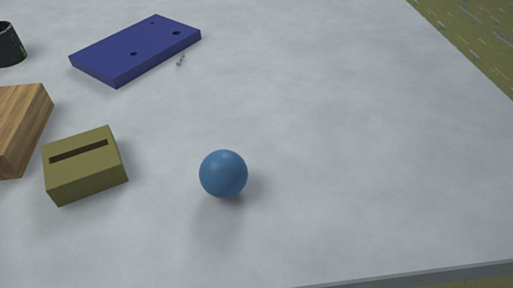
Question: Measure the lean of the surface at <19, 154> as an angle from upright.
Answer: 0°.

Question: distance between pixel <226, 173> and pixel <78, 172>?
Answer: 13 centimetres.

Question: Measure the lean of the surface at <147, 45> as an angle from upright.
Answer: 90°.

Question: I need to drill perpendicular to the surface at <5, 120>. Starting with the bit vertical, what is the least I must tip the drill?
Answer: 0°.

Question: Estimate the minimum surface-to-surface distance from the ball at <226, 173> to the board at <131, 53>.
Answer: 19 centimetres.

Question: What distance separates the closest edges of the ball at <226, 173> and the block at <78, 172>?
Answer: 7 centimetres.

